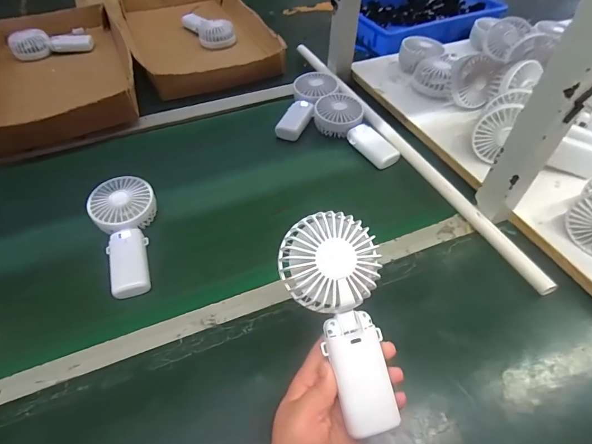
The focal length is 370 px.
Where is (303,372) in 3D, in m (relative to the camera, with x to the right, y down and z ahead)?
(0.006, 0.131, 0.320)

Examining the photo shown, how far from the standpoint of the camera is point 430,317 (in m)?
0.434

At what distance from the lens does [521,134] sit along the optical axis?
17.19 inches

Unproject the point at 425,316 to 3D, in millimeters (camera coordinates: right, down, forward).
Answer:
(148, 109, 434)

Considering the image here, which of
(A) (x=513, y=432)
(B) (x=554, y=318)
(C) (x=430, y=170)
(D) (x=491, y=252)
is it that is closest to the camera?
(A) (x=513, y=432)

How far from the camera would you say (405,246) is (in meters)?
0.510

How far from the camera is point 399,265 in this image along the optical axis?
19.08 inches

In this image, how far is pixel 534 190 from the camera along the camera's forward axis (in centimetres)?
57.2

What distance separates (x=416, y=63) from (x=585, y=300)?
1.632 feet

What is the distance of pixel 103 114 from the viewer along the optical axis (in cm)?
63.6

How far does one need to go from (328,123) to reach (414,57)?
0.244 meters

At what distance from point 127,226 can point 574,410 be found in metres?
0.551

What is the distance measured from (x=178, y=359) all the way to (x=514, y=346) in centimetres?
36.7

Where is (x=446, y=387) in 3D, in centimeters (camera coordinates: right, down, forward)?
(15.6, 17.2, 39.3)

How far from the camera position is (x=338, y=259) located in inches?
12.09

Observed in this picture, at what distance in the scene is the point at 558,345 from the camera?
423 millimetres

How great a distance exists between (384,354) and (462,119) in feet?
1.626

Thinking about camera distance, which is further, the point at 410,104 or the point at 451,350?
the point at 410,104

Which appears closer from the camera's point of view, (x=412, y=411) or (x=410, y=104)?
(x=412, y=411)

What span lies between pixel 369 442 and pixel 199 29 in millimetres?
902

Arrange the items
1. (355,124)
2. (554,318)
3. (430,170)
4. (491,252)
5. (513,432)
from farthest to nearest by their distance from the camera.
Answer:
(355,124) > (430,170) > (491,252) > (554,318) > (513,432)

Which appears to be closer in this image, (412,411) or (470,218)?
(412,411)

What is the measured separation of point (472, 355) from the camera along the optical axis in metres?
0.412
